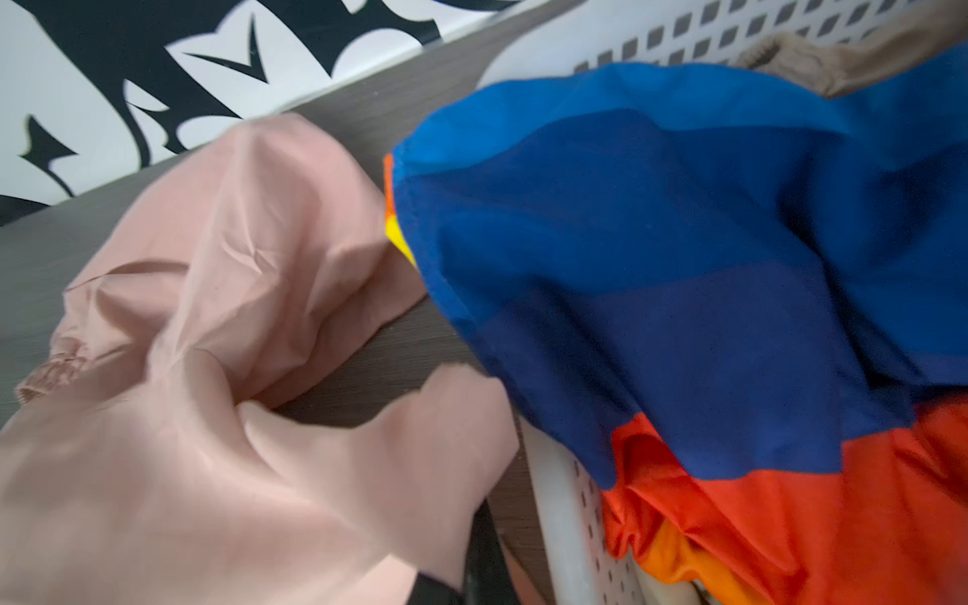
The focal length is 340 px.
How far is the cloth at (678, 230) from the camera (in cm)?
12.3
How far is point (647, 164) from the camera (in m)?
0.12
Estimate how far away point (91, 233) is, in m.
0.46
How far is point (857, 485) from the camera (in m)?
0.12
